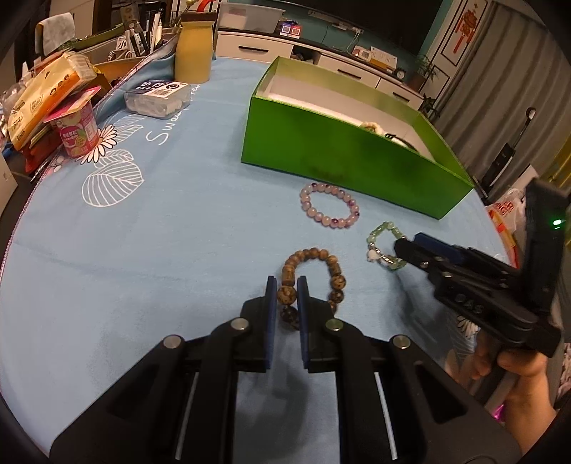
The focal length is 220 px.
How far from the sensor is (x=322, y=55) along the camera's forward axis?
4.495 ft

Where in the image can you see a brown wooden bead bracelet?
(303, 257)

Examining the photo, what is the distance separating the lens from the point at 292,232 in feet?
0.588

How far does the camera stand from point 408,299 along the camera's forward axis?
170 mm

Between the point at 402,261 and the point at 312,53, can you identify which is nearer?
the point at 402,261

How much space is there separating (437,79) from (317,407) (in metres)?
2.970

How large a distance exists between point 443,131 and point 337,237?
2897mm

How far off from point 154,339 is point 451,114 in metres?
3.052

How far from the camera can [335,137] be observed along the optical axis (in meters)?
0.178

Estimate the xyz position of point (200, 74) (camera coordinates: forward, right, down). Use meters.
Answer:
(0.296, -0.148, -0.265)

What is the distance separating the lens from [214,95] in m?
0.285

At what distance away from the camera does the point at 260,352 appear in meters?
0.066

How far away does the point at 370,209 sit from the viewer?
0.222 m

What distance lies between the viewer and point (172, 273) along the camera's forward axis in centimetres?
13.4

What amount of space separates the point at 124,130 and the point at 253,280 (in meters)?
0.242

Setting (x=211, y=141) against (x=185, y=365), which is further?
(x=211, y=141)

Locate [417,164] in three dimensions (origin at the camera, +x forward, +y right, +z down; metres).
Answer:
(0.187, 0.134, -0.063)

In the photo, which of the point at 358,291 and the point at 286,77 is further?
the point at 286,77
